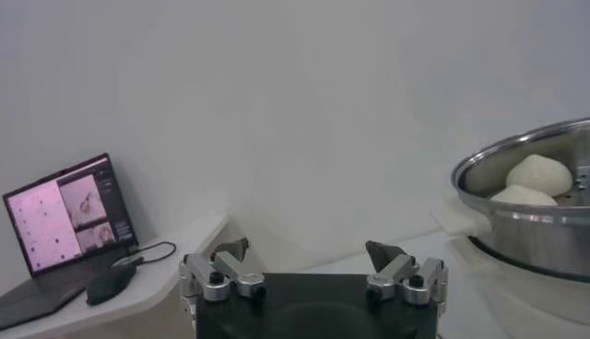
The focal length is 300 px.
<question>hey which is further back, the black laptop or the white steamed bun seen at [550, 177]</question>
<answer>the black laptop</answer>
